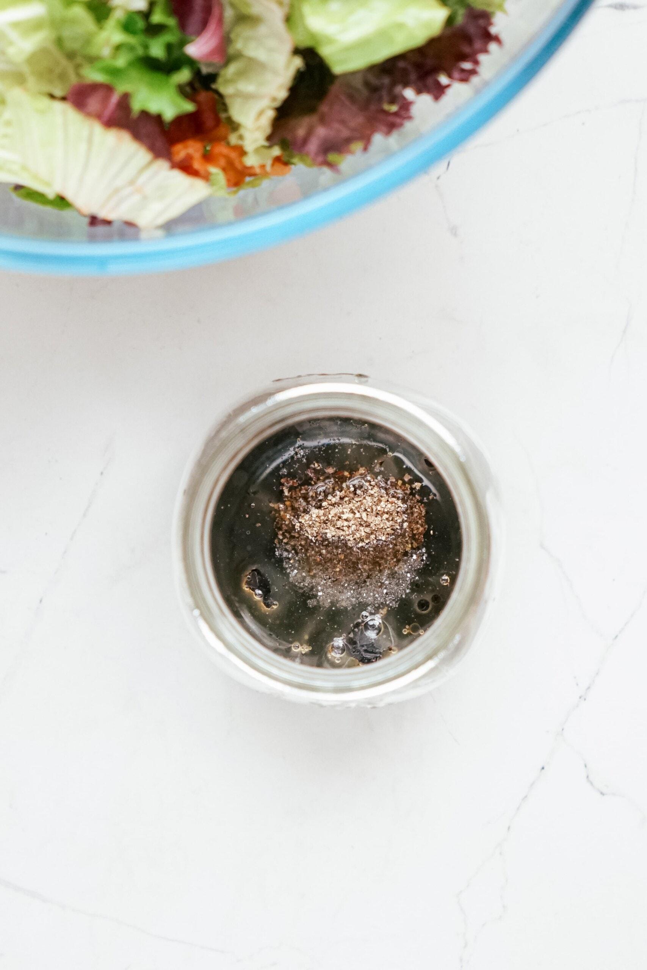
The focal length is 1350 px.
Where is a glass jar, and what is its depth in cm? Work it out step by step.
Pixel: (406, 427)
Opposite edges: (340, 374), (340, 703)
Size in pixels = 703 − 374 = 329 px
True size ≈ 8.2 cm
Distance = focal length × true size ÷ size in pixels = 1350 × 8.2 ÷ 329 = 33.6 cm
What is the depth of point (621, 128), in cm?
34.1
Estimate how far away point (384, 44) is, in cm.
26.9
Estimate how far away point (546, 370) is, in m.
0.347
